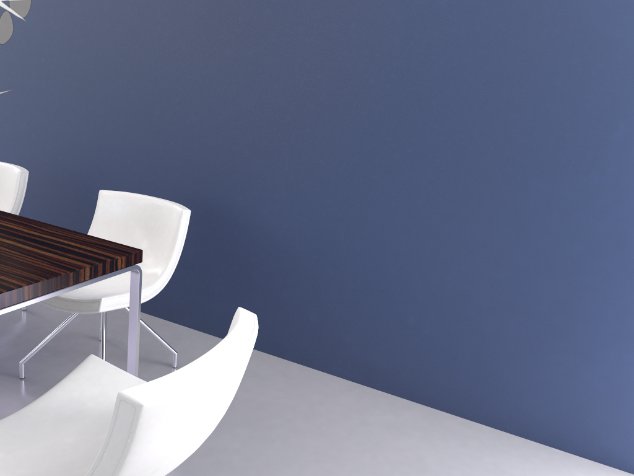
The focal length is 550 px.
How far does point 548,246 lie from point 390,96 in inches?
36.6

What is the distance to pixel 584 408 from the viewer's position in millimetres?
2338

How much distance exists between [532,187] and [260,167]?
128 centimetres

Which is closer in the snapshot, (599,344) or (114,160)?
(599,344)

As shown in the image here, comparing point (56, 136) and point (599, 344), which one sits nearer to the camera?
point (599, 344)

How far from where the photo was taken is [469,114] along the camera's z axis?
2.30 metres

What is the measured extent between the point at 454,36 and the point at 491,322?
48.6 inches

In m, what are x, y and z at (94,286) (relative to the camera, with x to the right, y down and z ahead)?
(-0.96, 0.21, 2.37)

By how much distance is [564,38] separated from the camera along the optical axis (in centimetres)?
211

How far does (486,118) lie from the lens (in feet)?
7.48

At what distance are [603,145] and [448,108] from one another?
618mm

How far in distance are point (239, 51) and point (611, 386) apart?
88.3 inches

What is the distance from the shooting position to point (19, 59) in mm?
3275

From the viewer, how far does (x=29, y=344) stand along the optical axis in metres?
2.74

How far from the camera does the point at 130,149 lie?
3064 millimetres

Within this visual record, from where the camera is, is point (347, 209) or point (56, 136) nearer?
point (347, 209)

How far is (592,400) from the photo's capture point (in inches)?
91.3

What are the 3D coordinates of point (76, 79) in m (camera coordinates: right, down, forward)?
(-1.37, -0.90, 3.13)

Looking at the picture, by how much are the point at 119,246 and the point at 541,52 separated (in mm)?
1757

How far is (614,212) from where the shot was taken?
215 cm

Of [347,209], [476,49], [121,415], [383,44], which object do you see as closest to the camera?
[121,415]

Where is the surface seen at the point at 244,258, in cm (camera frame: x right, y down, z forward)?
(-38, 11, 289)

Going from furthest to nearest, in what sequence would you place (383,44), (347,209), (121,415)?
(347,209), (383,44), (121,415)
